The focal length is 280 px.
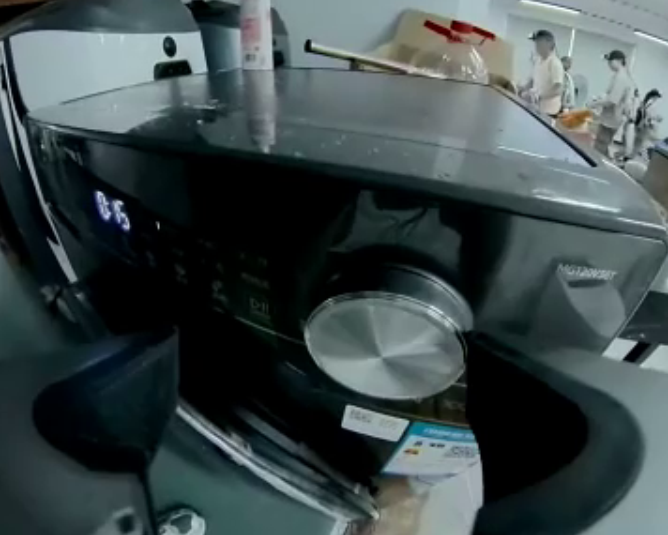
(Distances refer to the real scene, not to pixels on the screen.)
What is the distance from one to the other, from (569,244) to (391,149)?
0.076m

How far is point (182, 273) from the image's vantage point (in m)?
0.156

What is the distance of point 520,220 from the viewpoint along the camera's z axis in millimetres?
84

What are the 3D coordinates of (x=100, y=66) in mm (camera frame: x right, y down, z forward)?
(-488, -387, 376)

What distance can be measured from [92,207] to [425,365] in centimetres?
23.5

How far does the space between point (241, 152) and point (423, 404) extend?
0.158 m

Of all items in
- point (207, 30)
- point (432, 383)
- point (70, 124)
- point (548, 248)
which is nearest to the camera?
point (548, 248)

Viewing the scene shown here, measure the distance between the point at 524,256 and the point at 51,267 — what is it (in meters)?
1.168

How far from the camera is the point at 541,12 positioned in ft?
10.582

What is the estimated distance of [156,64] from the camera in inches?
18.89

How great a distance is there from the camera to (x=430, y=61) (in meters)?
0.658

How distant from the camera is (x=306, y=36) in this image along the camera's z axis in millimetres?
1192

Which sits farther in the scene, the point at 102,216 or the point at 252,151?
the point at 102,216

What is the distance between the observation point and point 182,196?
0.124m

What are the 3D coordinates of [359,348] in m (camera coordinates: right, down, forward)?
(0.010, 0.031, 0.111)

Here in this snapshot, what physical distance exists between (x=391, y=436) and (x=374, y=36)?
1.586 meters

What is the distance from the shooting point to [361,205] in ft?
0.320

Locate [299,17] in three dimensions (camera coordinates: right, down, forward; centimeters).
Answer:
(-17.0, -131.0, 112.6)

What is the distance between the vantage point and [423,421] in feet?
0.545

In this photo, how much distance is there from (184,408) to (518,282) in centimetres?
23.9

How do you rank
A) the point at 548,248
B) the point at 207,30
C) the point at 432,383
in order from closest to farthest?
the point at 548,248, the point at 432,383, the point at 207,30

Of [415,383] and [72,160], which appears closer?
[415,383]

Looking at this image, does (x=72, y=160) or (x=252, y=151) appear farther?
(x=72, y=160)
